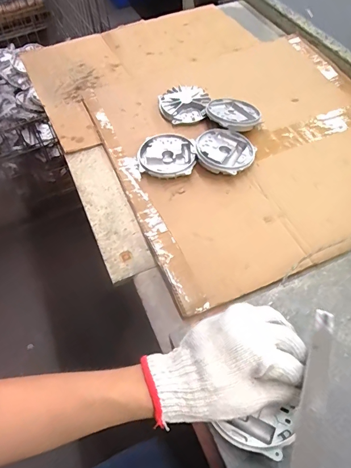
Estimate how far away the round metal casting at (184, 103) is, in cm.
75.9
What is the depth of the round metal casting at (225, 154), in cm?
67.4
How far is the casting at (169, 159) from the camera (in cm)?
67.9
